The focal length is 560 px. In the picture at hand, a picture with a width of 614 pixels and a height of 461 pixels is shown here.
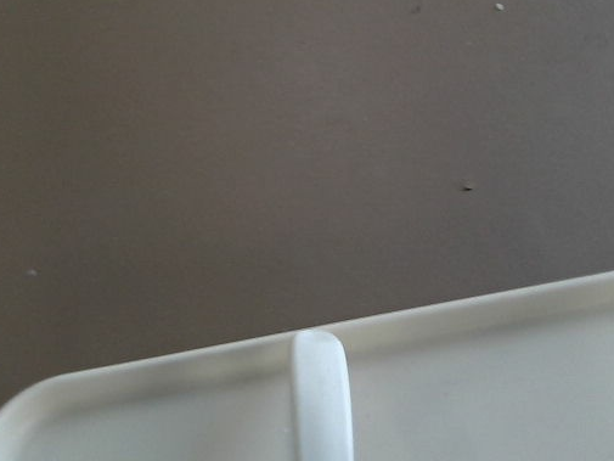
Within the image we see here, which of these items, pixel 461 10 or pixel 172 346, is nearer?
pixel 172 346

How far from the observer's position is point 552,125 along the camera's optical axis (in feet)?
0.77

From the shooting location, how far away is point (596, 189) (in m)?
0.22

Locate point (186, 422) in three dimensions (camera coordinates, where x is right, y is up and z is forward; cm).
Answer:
(-4.0, -6.4, 18.8)

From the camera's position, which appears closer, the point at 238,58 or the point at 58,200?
the point at 58,200

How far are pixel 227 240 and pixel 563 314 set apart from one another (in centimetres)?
12.2

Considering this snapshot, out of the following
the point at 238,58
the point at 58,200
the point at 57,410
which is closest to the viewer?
the point at 57,410

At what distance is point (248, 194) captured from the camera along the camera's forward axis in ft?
0.74

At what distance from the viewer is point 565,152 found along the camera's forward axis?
229mm

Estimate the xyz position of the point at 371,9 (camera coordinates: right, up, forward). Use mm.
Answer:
(30, 105, 264)

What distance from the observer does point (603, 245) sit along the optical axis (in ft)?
0.70

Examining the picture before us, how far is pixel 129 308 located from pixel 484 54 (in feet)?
0.61

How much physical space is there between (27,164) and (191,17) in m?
0.10

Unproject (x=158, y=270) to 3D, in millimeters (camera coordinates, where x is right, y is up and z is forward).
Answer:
(-57, -15, 213)

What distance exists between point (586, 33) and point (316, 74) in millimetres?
121

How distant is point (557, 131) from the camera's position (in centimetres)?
23.3

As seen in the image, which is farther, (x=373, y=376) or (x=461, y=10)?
(x=461, y=10)

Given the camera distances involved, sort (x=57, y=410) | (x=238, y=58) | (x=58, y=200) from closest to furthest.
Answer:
(x=57, y=410)
(x=58, y=200)
(x=238, y=58)

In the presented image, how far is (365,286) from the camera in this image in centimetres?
20.8

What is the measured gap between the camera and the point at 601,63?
9.69 inches

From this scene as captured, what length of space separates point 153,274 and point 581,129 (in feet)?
0.59

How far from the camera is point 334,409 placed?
6.11 inches

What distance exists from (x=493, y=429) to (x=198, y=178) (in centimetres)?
14.1
